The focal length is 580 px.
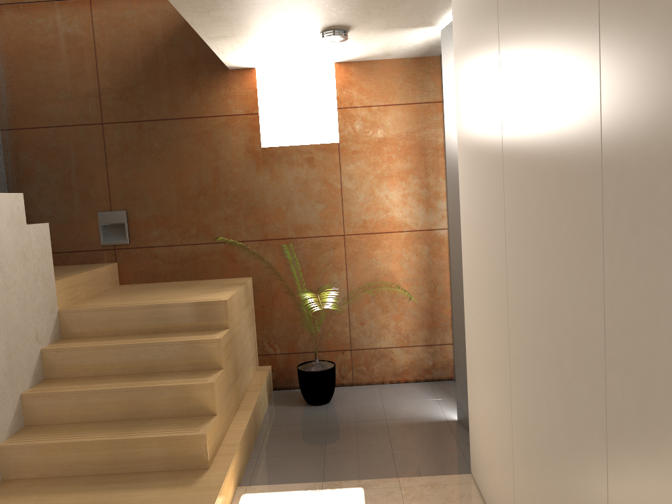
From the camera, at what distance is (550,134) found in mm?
1623

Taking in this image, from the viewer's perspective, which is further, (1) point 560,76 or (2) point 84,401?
(2) point 84,401

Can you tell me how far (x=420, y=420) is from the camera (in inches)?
152

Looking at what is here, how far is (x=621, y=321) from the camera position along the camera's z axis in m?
1.27

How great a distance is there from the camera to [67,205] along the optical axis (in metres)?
4.54

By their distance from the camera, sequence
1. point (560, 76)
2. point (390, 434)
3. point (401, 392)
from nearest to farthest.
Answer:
point (560, 76) → point (390, 434) → point (401, 392)

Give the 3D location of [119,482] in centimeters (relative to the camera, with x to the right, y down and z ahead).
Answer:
(-105, 112, 282)

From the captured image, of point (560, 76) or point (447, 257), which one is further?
point (447, 257)

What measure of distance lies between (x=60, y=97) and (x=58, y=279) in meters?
1.60

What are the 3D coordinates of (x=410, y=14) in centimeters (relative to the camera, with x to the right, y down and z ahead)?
(43, -136, 334)

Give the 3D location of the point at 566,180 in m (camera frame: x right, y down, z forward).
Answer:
(0.60, -0.19, 1.53)

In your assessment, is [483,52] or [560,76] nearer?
[560,76]

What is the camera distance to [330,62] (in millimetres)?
4409

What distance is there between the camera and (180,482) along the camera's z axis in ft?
9.14

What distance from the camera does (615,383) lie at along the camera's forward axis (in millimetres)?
1311

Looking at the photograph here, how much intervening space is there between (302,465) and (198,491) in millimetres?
794

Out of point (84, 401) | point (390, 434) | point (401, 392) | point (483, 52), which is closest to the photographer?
point (483, 52)

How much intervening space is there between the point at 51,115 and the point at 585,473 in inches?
173

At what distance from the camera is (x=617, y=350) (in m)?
1.30

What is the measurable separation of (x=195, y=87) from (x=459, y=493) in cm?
336

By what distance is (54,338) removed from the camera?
11.6 feet

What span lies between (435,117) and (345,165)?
2.55 ft

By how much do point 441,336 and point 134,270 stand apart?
2.48 m
